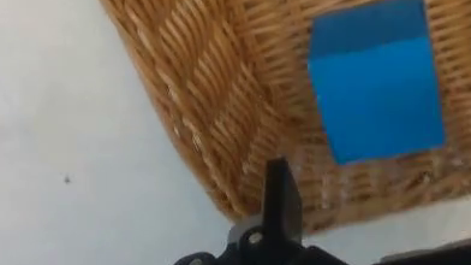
Measure the width of the blue cube from the image. Tell me briefly. -> Maybe 4.9 cm.
